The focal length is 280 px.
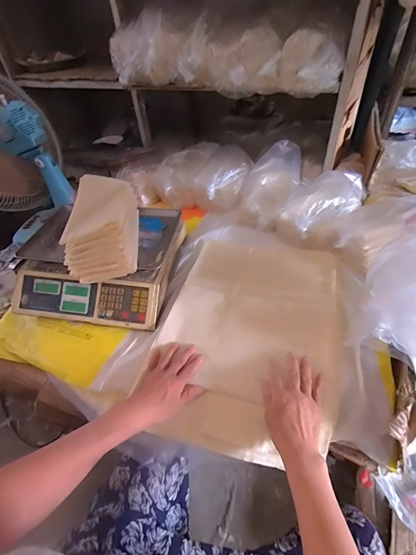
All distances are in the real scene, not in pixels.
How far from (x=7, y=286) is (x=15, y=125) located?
428mm

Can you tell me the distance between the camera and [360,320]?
0.496 m

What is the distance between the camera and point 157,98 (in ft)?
4.039

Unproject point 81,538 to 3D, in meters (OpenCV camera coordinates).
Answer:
(-0.191, 0.394, 0.421)

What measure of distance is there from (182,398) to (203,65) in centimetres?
85.0

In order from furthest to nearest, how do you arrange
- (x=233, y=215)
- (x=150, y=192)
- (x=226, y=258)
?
(x=150, y=192) → (x=233, y=215) → (x=226, y=258)

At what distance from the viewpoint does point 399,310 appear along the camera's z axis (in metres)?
0.471

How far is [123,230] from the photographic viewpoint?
0.525 metres

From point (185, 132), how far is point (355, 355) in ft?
4.345

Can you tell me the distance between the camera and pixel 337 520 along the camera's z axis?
0.300 m

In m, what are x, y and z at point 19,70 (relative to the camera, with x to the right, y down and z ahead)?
(-0.814, -0.894, 1.201)

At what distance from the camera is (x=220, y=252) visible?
0.715 m

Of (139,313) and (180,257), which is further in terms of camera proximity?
(180,257)

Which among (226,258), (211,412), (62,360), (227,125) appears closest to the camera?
(211,412)

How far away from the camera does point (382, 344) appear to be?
0.455 meters

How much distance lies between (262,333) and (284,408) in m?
0.155

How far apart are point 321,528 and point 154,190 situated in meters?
0.886

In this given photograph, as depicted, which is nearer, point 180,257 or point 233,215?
point 180,257

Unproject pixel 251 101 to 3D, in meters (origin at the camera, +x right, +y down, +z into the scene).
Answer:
(0.258, -1.034, 1.632)

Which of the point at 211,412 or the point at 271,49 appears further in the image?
the point at 271,49

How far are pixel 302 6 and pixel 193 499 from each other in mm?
1571

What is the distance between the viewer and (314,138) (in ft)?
3.643

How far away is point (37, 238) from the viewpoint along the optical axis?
64.6 centimetres
